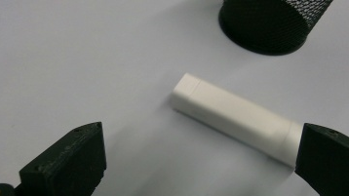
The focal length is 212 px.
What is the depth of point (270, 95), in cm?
16.0
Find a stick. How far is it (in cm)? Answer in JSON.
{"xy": [234, 114], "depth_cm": 12.6}
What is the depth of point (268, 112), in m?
0.127
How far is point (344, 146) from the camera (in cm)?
6.5
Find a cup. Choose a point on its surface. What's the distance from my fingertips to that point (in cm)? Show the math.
Where the fingertips would meet: at (200, 131), depth ≈ 11.4 cm
Cup: at (270, 22), depth ≈ 15.8 cm
Ahead = object depth − fingertip depth = 15.8 − 11.4 = 4.4 cm
Right of the fingertips ≈ 5.7 cm
Down from the fingertips ≈ -7.8 cm
Straight-line distance = √(ahead² + right² + down²) = √(4.4² + 5.7² + (-7.8)²) = 10.6 cm
